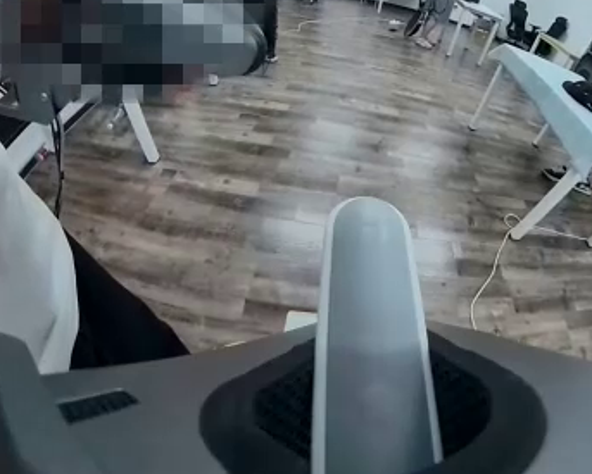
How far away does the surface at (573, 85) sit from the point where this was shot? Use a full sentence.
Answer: From the lens, the surface at (573, 85) is about 666 millimetres away.
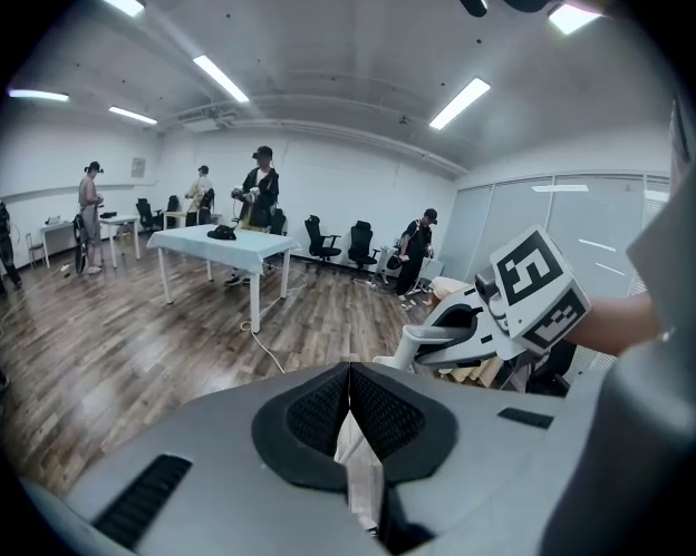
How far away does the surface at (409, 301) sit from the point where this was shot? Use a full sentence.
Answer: From the lens, the surface at (409, 301) is about 2942 millimetres away.
